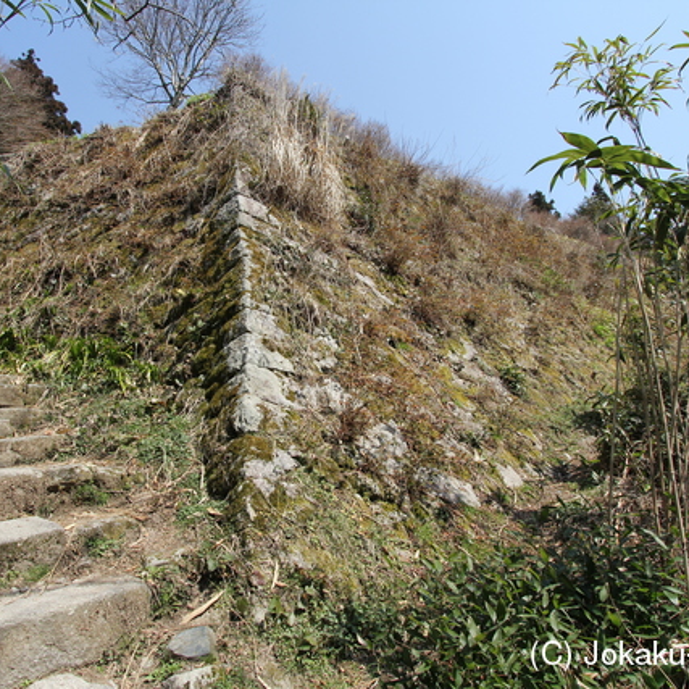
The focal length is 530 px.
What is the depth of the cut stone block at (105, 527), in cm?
242.8
